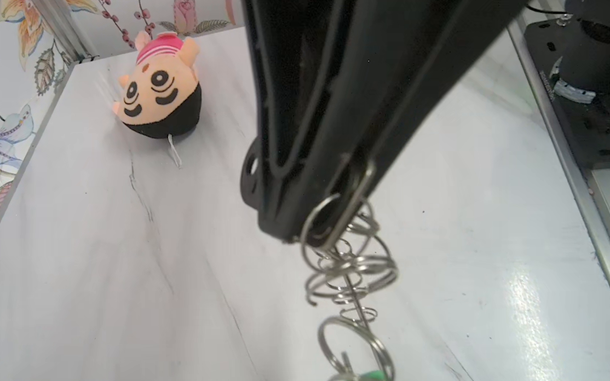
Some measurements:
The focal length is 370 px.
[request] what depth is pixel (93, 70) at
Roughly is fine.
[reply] 660 millimeters
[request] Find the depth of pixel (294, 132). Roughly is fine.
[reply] 94 millimeters
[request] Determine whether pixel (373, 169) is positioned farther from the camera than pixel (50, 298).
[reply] No
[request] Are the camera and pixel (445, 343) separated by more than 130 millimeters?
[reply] Yes
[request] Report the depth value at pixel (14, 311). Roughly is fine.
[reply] 387 millimeters
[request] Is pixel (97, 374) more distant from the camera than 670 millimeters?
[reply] No
